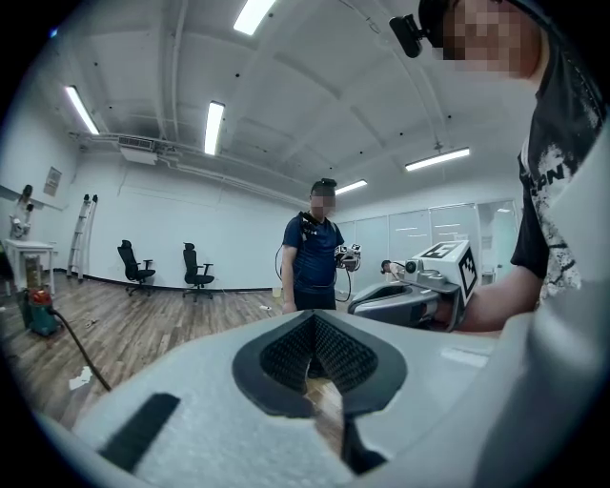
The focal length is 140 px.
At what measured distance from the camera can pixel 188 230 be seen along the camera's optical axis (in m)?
2.77

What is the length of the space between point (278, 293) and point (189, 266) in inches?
85.08

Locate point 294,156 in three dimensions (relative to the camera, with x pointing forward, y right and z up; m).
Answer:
(3.522, -0.408, 2.369)

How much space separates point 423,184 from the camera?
10.377 feet

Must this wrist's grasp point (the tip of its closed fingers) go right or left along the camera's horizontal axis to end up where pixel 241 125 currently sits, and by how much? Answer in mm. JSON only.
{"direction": "left", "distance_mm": 1454}

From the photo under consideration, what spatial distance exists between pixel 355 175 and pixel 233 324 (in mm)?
4866

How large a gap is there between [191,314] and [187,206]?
2467 millimetres

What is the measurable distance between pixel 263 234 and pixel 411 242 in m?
3.98

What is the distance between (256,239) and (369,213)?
138.37 inches

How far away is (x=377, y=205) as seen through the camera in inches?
164.91

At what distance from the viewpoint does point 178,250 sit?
2620mm

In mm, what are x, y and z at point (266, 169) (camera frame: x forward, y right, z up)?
(2941, -977, 1692)

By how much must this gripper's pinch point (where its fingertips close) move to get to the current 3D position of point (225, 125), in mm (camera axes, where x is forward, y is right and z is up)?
(2156, -1790, 2572)

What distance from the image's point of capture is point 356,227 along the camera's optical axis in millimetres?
4656

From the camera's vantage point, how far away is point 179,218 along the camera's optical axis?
8.690 ft

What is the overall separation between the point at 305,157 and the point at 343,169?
1185mm

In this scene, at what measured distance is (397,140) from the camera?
2605mm

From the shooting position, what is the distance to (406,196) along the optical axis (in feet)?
11.58

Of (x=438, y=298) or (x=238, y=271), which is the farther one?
(x=238, y=271)

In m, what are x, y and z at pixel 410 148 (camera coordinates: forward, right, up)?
(2.702, 2.424, 2.347)

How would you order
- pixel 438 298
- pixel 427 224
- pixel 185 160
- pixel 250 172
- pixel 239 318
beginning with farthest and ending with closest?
pixel 250 172 > pixel 427 224 > pixel 185 160 > pixel 239 318 > pixel 438 298

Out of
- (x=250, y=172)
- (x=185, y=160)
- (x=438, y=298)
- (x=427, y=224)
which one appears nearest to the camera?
(x=438, y=298)

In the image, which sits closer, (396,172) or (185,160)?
(185,160)

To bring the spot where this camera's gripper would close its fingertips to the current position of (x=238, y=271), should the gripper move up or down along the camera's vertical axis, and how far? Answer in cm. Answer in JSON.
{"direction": "down", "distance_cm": 63.1}

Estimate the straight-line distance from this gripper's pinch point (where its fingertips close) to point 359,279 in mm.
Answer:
4520

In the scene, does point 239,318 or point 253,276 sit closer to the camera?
point 239,318

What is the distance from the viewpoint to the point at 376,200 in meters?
4.22
